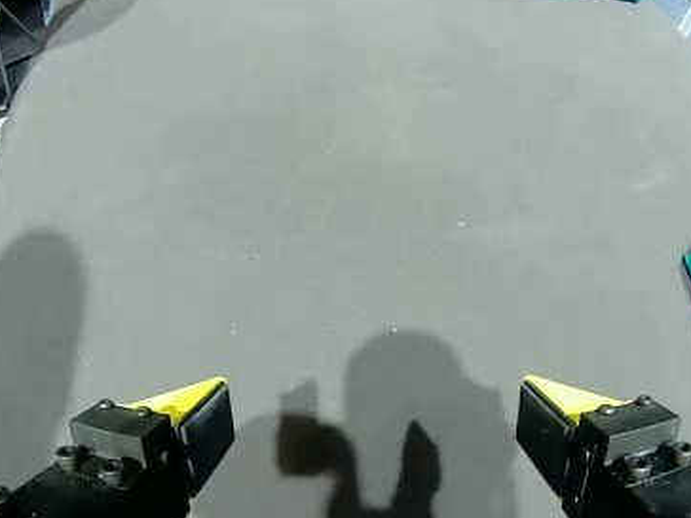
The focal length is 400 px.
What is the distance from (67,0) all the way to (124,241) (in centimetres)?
48.2

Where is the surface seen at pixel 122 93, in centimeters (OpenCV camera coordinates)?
(-21.6, -15.4, 31.9)

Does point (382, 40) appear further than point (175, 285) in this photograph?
Yes

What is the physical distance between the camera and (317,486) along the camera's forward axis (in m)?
0.20

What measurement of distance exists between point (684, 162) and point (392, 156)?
0.32 metres

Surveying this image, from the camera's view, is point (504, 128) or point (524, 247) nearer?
point (524, 247)

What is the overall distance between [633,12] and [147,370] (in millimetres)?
755

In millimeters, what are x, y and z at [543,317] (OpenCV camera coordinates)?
(131, 40, 243)

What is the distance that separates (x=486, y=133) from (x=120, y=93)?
337 mm

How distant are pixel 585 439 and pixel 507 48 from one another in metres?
0.40

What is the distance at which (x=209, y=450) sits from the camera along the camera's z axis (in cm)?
9.4

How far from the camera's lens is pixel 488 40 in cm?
35.2

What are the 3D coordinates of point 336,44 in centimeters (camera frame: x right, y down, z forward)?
(-1.0, -20.1, 34.1)

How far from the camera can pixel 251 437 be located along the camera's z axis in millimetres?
216

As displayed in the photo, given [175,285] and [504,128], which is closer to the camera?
[175,285]

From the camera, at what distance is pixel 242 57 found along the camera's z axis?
333 mm

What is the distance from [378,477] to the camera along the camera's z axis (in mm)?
207

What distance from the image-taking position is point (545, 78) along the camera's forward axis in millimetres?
332

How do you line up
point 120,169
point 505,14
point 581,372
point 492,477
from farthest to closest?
point 505,14
point 120,169
point 581,372
point 492,477

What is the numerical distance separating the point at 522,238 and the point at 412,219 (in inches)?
3.19

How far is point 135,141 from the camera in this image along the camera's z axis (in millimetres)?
296

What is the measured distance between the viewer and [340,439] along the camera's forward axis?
21.6cm

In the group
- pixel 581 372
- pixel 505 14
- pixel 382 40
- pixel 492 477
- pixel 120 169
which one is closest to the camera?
pixel 492 477
